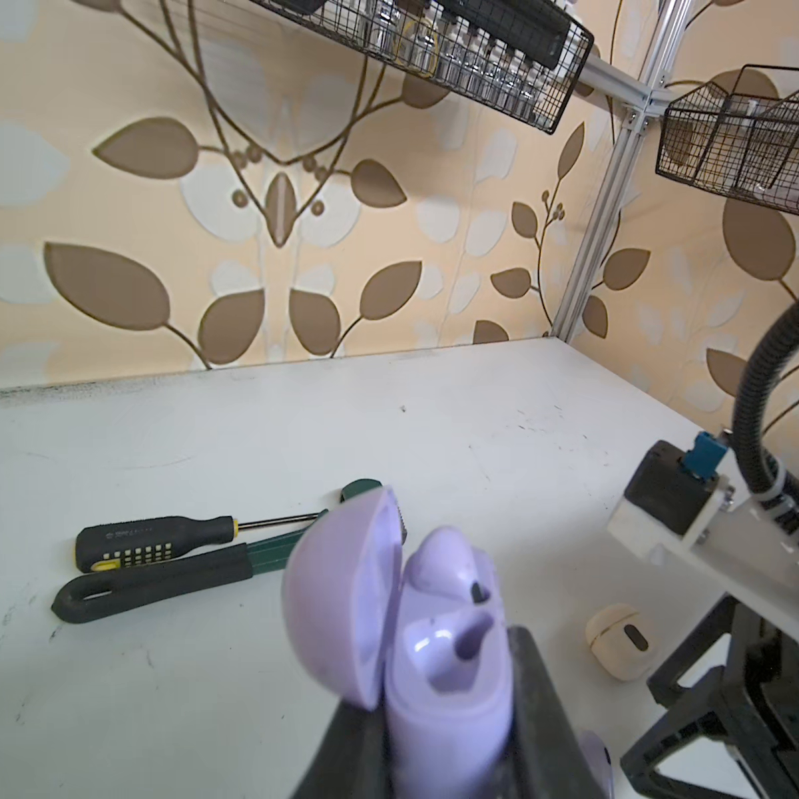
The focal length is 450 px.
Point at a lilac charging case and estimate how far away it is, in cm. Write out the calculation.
Location: (400, 639)
Endpoints: (342, 698), (498, 586)
Apparent span = √((498 - 342)² + (698 - 586)²) = 192 px
True span ≈ 3.2 cm
Depth = focal length · true span / apparent span = 450 · 3.2 / 192 = 7.5 cm
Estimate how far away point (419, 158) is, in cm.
57.8
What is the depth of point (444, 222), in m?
0.649
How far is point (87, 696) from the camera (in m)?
0.236
